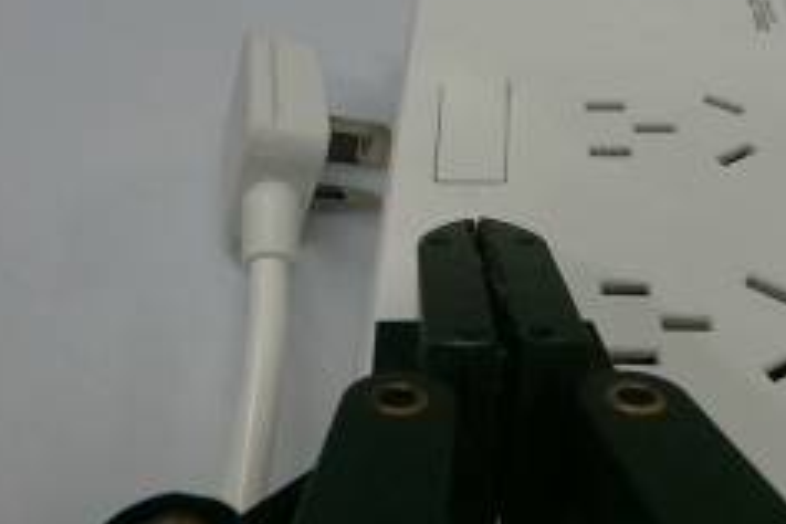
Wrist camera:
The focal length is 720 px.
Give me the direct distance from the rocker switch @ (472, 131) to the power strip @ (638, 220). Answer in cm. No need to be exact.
It's about 4 cm.
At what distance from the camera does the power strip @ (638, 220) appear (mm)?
Looks like 128 mm.
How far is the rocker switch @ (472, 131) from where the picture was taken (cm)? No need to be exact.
About 14 cm.
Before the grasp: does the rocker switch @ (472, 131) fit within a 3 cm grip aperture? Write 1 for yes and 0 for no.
1
